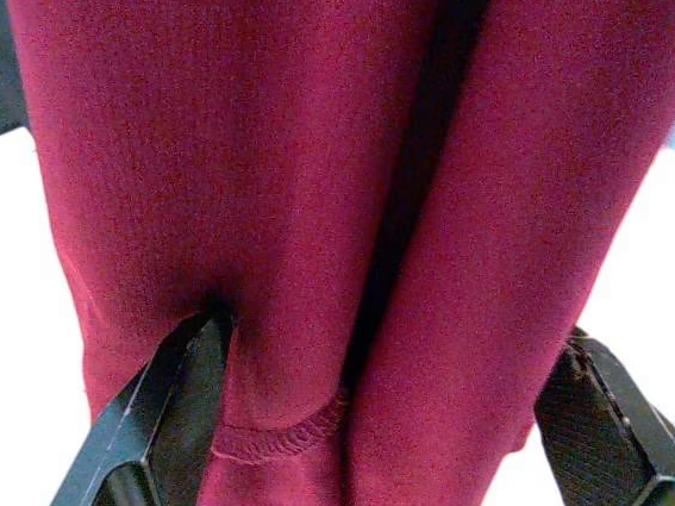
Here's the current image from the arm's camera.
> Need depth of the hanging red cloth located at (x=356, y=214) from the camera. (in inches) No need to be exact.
The depth of the hanging red cloth located at (x=356, y=214) is 3 inches.
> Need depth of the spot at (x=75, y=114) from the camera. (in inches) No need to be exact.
The depth of the spot at (x=75, y=114) is 3 inches.
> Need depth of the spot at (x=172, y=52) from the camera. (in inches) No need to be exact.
The depth of the spot at (x=172, y=52) is 3 inches.
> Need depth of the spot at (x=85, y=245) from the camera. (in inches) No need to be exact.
The depth of the spot at (x=85, y=245) is 3 inches.
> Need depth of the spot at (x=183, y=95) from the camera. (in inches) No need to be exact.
The depth of the spot at (x=183, y=95) is 3 inches.
